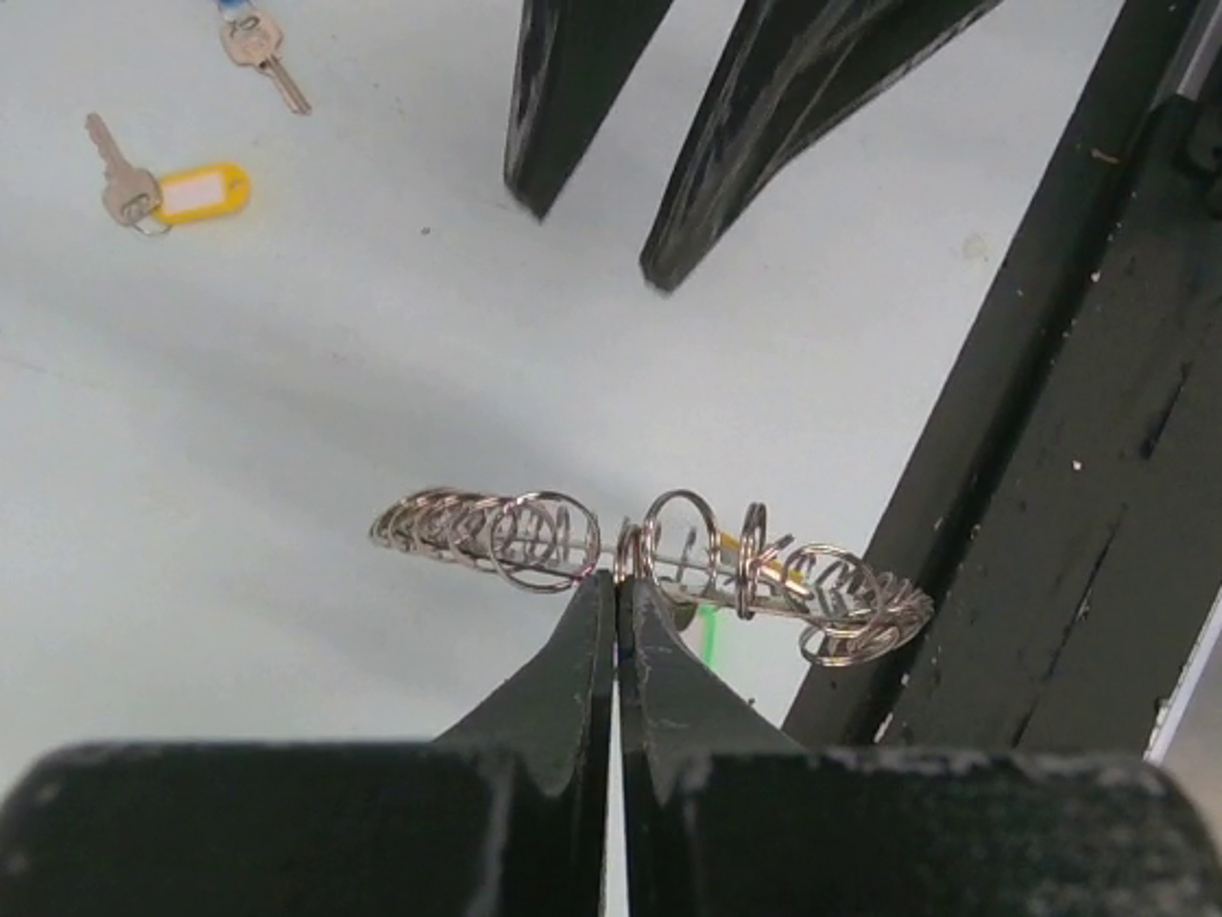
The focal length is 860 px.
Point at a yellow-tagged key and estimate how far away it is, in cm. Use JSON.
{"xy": [173, 191], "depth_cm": 38.4}
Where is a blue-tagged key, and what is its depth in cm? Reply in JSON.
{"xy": [247, 25], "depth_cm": 39.0}
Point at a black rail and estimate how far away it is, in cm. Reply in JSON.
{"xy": [1076, 446], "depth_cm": 40.1}
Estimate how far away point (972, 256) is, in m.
0.406
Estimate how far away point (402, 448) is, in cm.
38.9
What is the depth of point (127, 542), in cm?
38.3
